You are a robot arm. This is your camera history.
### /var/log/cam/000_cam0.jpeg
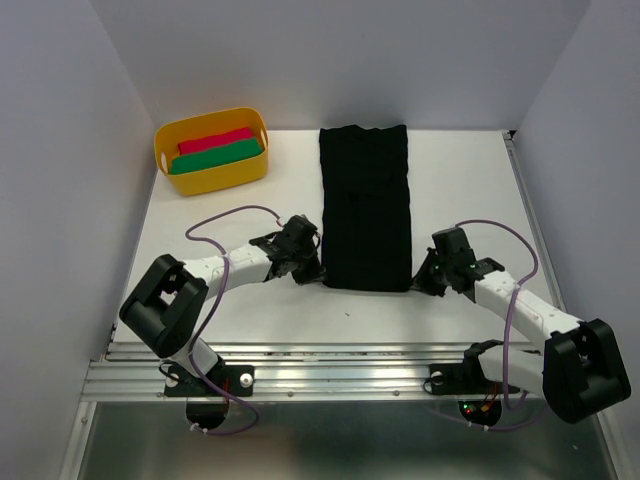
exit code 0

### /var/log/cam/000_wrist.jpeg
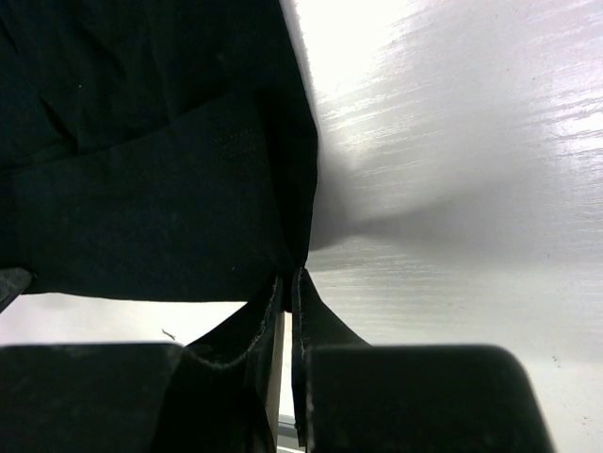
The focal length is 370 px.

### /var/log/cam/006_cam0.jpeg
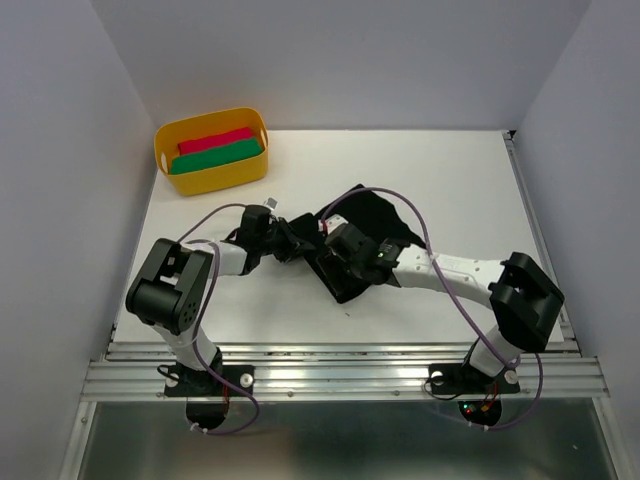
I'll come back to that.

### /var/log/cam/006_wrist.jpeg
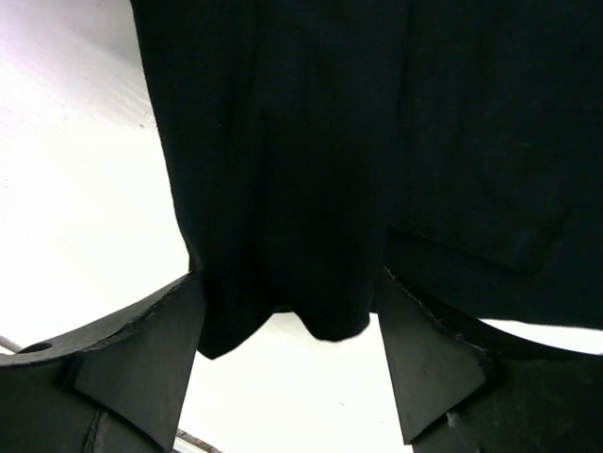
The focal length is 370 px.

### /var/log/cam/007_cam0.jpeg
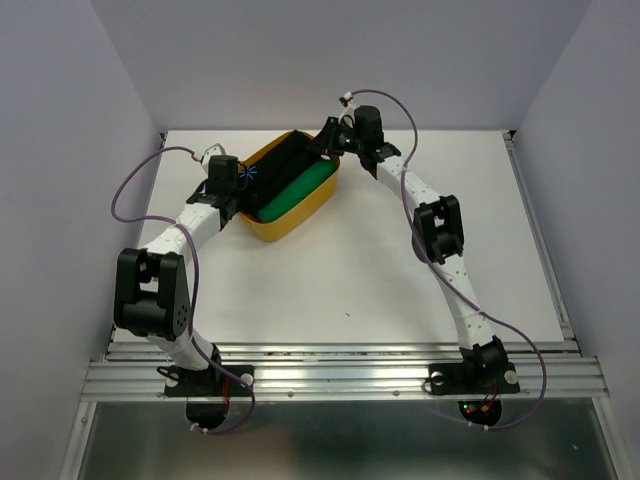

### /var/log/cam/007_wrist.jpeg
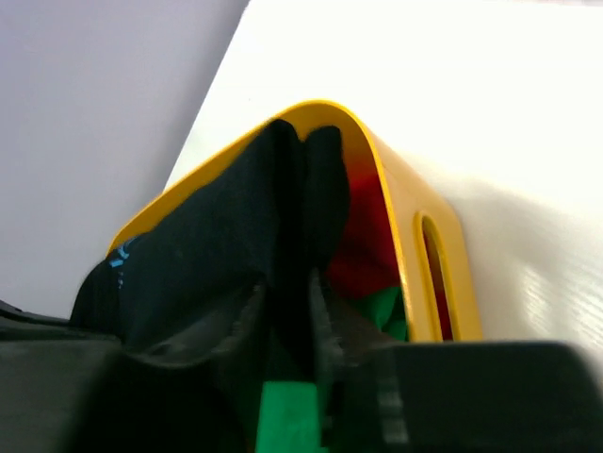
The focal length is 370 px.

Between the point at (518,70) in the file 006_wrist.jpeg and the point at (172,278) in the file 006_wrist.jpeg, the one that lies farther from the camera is the point at (172,278) in the file 006_wrist.jpeg.
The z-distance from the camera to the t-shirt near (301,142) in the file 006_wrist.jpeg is 180 millimeters.
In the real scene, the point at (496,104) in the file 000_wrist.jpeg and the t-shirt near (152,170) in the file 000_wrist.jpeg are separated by 156 millimeters, point to point.
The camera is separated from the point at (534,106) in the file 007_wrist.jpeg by 208 millimeters.
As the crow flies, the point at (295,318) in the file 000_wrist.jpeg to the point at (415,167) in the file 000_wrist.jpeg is 75 millimeters.
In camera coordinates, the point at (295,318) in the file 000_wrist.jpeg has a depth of 95 millimeters.
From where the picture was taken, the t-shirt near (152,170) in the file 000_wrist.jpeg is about 189 millimeters away.
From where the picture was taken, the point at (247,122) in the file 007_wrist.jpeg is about 426 millimeters away.
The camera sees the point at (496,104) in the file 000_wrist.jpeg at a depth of 117 millimeters.
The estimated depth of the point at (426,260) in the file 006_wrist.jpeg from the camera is 199 millimeters.
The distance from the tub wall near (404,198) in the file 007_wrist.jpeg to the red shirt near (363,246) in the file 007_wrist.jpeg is 81 millimeters.
